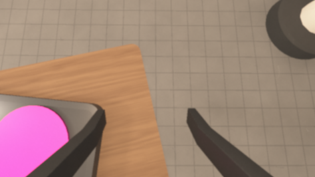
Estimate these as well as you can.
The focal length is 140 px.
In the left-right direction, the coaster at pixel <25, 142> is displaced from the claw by 13.4cm to the left.
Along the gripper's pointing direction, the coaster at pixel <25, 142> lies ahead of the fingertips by 2.6cm.
